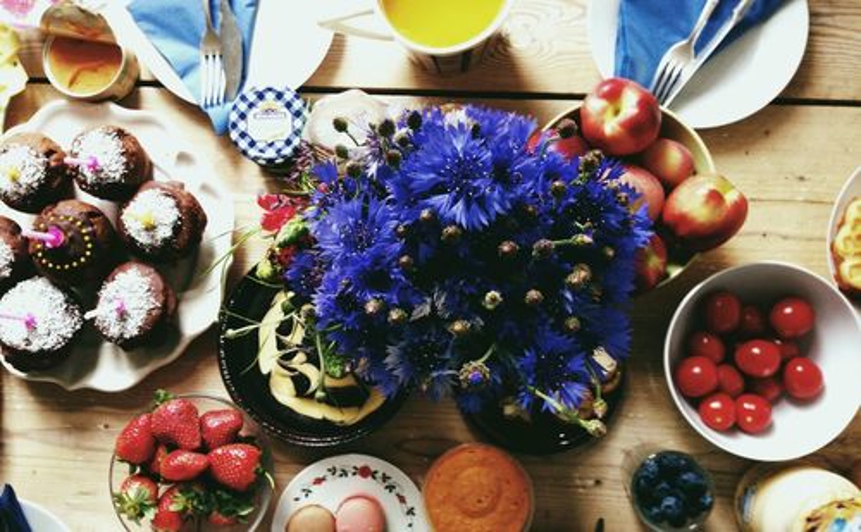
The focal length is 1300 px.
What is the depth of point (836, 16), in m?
1.157
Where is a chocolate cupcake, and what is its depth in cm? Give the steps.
Position in the image: (133, 305)
Edge pixels: (116, 343), (152, 267)
Span in the image = √((152 - 116)² + (343 - 267)²) = 84 px
Actual span ≈ 7.1 cm
Depth = focal length · actual span / span in the image = 1300 · 7.1 / 84 = 109.9 cm
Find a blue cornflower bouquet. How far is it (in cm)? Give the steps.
Position in the image: (469, 260)
Edge pixels: (286, 222), (627, 302)
Span in the image = √((627 - 286)² + (302 - 222)²) = 350 px
Actual span ≈ 24.7 cm
Depth = focal length · actual span / span in the image = 1300 · 24.7 / 350 = 91.7 cm
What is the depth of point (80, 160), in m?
1.115
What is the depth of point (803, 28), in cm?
113.5
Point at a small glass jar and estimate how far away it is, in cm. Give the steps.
Position in the image: (668, 489)
Edge pixels: (625, 455), (706, 519)
Span in the image = √((706 - 625)² + (519 - 455)²) = 103 px
Actual span ≈ 8.6 cm
Depth = focal length · actual span / span in the image = 1300 · 8.6 / 103 = 108.5 cm
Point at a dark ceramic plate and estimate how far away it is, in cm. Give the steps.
Position in the image: (259, 383)
Edge pixels: (221, 315), (338, 445)
Span in the image = √((338 - 221)² + (445 - 315)²) = 175 px
Actual span ≈ 15.2 cm
Depth = focal length · actual span / span in the image = 1300 · 15.2 / 175 = 112.9 cm
